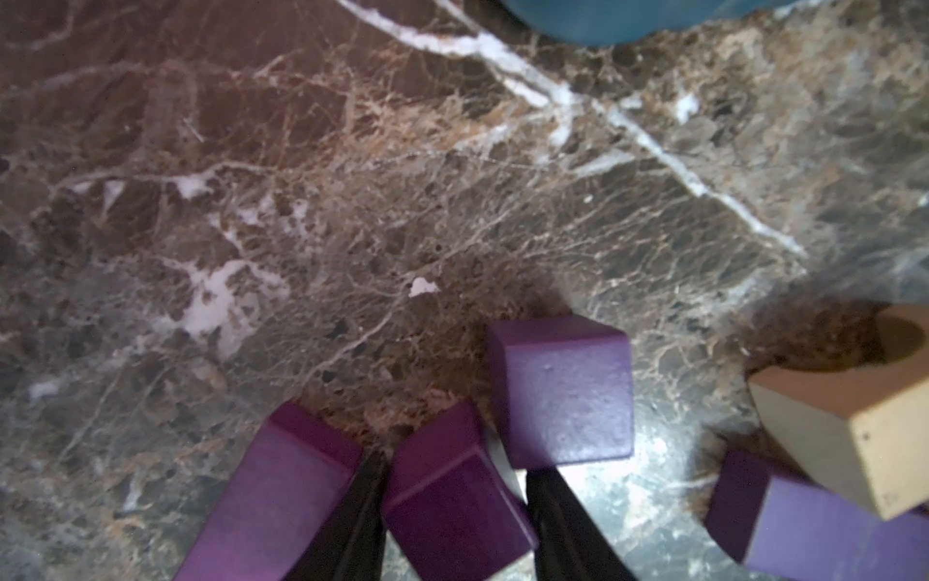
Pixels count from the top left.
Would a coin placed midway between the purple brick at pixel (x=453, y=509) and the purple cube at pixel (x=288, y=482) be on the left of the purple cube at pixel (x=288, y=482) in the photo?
No
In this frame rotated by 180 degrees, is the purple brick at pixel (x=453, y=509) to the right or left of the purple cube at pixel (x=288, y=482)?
Left
